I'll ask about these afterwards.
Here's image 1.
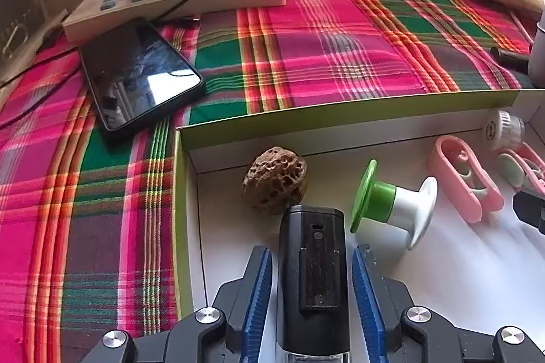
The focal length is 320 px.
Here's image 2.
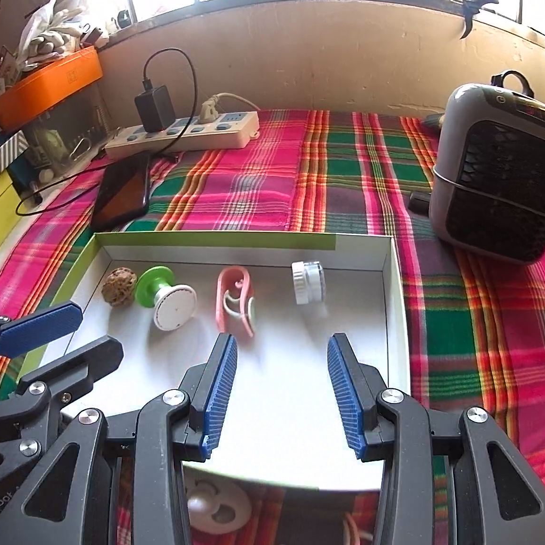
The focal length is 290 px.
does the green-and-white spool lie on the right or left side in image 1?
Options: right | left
right
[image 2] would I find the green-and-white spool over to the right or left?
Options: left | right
left
